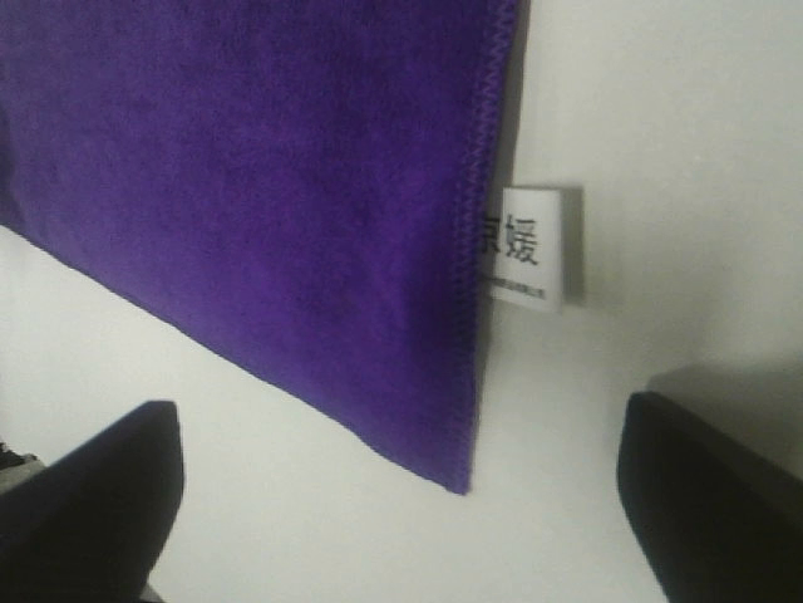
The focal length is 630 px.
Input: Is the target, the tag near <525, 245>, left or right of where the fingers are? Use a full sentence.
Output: Aligning the TCP with the tag near <525, 245> requires a shift to the right.
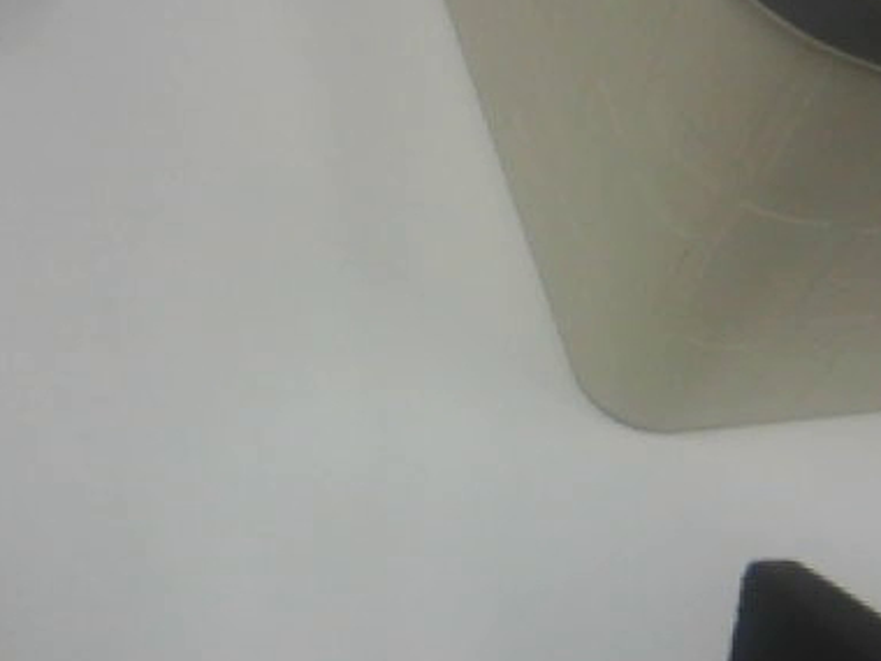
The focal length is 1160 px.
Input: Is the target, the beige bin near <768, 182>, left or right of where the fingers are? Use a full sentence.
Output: Aligning the TCP with the beige bin near <768, 182> requires a shift to the right.
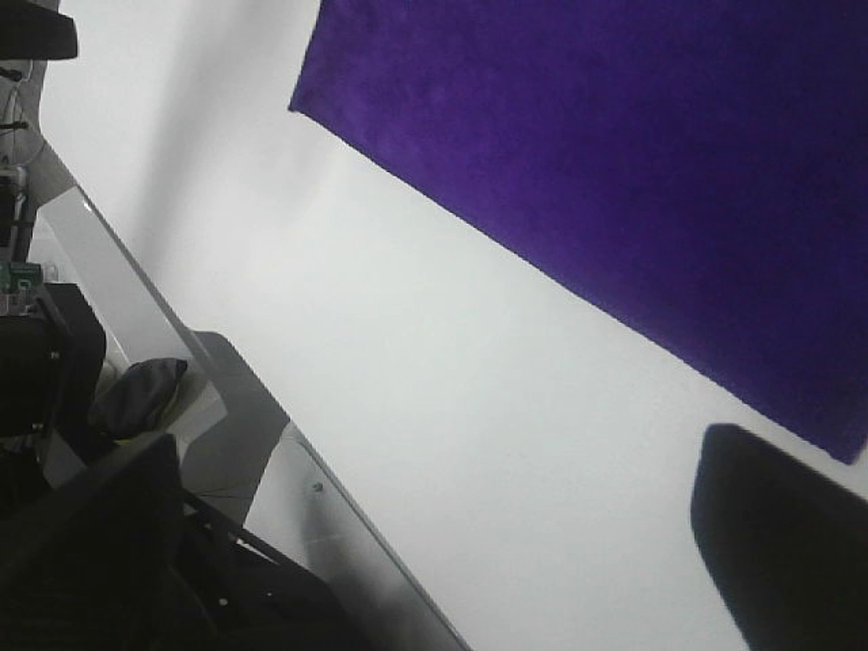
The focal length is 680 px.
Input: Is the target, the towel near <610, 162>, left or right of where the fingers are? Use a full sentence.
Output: Aligning the TCP with the towel near <610, 162> requires a shift to the right.
